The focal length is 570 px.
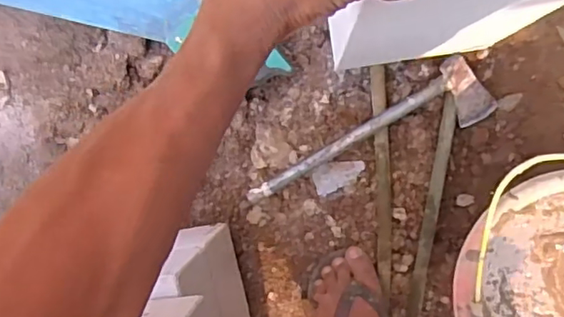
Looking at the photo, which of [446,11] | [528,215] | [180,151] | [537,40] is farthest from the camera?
[537,40]

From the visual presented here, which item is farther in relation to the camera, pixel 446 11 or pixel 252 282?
pixel 252 282

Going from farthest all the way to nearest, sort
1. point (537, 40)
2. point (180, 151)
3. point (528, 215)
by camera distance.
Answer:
point (537, 40) → point (528, 215) → point (180, 151)

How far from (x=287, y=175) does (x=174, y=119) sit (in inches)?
19.11

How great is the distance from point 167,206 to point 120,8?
58.7 cm

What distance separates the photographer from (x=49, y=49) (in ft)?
2.634

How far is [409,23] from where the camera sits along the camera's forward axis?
543mm

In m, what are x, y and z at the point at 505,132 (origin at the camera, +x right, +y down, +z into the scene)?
(0.299, -0.035, 0.765)

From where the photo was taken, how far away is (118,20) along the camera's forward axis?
0.775 meters

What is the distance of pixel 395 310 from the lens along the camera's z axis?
0.795 metres

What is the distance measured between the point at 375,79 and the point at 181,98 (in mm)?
515

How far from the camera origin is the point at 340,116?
2.502 ft

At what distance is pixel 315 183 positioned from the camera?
778mm

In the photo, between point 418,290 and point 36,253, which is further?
point 418,290

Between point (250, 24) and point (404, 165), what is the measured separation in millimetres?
524

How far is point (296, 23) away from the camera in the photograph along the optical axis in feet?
0.996

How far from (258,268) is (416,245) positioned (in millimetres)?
221

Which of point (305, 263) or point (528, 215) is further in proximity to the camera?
point (305, 263)

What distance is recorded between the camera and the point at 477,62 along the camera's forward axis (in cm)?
74.9

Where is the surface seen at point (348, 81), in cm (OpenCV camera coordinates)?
(8.7, -10.1, 75.6)

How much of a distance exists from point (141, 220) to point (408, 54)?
1.360 ft

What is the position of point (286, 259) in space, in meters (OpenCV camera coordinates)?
(0.007, 0.142, 0.804)

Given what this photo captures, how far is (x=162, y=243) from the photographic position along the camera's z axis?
249 mm
